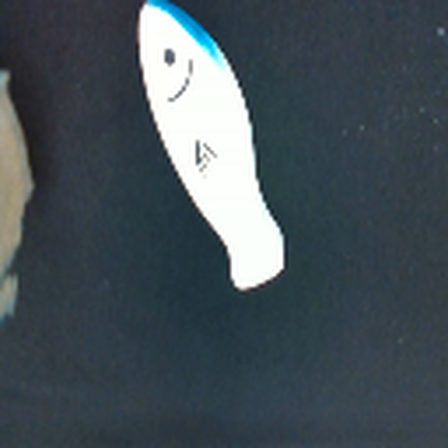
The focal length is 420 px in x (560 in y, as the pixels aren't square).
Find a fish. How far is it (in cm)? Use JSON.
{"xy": [211, 141], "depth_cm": 17.6}
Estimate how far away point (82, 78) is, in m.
0.180
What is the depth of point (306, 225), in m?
0.209
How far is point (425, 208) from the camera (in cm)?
20.6
